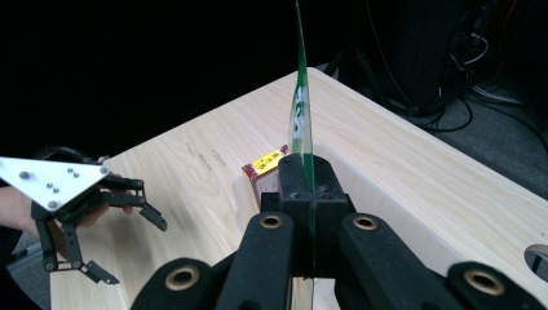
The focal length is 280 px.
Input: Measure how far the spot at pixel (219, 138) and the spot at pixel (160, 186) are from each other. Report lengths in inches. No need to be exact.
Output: About 5 inches, straight-line.
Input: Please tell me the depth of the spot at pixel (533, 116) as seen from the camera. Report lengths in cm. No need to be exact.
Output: About 139 centimetres from the camera.
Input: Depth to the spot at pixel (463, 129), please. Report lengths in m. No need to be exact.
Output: About 1.41 metres from the camera.
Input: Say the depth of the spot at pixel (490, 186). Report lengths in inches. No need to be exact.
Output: Estimated at 16 inches.
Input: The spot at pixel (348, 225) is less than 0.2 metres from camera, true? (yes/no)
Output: yes
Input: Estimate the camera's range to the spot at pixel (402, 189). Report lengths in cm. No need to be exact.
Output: About 41 centimetres from the camera.
